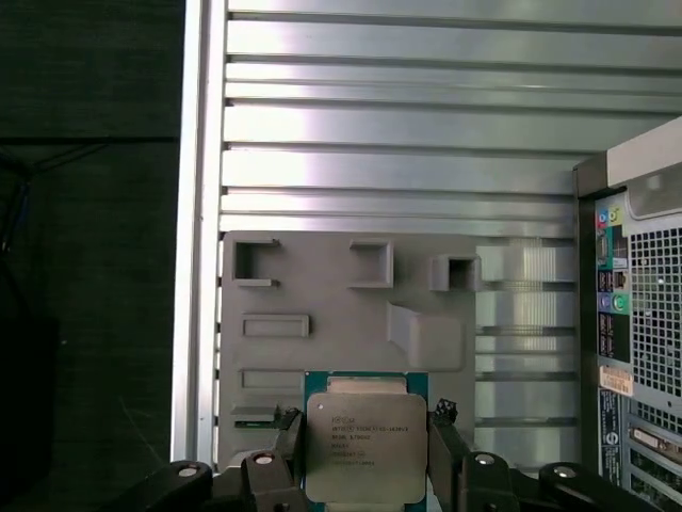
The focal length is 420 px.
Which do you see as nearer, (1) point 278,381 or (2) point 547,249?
(1) point 278,381

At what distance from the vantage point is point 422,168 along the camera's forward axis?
1.233ft

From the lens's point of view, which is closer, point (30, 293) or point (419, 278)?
point (419, 278)

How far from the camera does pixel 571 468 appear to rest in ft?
0.355

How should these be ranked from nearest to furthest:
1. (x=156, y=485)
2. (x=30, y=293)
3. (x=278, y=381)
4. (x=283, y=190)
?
(x=156, y=485) → (x=278, y=381) → (x=283, y=190) → (x=30, y=293)

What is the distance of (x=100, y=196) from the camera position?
120.8cm

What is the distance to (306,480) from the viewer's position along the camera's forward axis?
148 millimetres

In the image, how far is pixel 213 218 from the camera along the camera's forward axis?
1.211 feet

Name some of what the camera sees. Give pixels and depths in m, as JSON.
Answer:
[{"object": "ribbed bench", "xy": [405, 128], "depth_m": 0.377}, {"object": "cpu", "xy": [367, 446], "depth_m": 0.148}, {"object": "grey holder block", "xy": [341, 319], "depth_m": 0.362}]

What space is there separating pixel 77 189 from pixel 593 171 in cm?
130.4

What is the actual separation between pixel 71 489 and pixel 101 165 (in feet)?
3.008

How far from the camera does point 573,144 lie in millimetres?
380

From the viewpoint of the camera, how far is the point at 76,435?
46.21 inches

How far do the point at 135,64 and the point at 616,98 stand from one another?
4.158ft

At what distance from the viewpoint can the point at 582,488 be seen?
0.101 m

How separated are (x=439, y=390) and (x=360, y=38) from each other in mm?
320

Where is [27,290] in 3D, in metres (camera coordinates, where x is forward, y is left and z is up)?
(1.190, 0.891, -0.082)

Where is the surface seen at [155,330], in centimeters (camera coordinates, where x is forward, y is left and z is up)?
(118.9, 52.2, -19.3)
